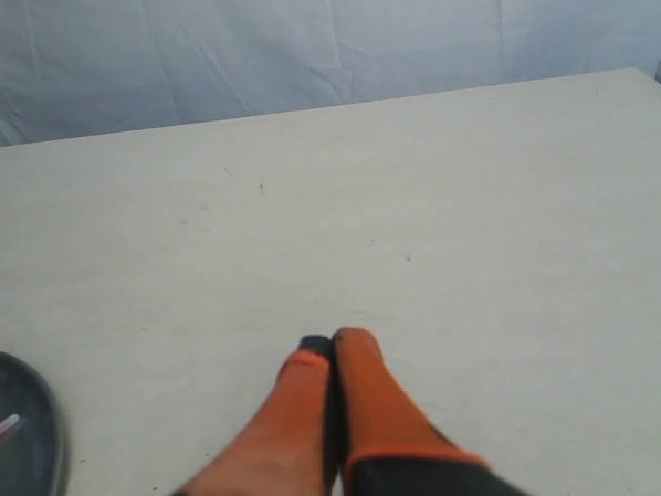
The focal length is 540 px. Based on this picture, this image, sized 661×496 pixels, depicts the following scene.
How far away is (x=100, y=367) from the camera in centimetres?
33.7

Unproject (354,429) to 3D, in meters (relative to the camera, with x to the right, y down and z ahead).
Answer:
(0.004, 0.029, 0.087)

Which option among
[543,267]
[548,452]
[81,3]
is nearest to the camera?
[548,452]

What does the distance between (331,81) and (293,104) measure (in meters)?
0.057

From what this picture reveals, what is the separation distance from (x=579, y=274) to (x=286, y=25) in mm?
442

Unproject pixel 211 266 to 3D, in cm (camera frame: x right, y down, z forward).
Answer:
(-8.8, 1.4, 40.2)

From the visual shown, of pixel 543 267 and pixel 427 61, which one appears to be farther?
pixel 427 61

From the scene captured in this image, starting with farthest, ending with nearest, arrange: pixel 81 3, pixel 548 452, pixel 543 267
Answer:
1. pixel 81 3
2. pixel 543 267
3. pixel 548 452

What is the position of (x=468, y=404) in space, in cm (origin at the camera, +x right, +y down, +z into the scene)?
(7.1, 8.1, 28.8)

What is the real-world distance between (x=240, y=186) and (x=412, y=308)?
0.217 meters

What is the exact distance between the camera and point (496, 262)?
1.221 feet

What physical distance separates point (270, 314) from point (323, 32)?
406mm

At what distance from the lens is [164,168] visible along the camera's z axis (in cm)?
52.8

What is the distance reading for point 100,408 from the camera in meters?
0.313

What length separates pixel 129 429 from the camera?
30.1 cm

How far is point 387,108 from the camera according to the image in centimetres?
58.4

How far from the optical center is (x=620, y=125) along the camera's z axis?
504mm

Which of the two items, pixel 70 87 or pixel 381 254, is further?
pixel 70 87

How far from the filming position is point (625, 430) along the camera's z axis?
0.268 meters

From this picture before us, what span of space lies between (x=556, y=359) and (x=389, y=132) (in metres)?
0.303

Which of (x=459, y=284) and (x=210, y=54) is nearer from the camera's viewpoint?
(x=459, y=284)

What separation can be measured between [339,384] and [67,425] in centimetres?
26.1

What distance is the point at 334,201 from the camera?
0.453 meters
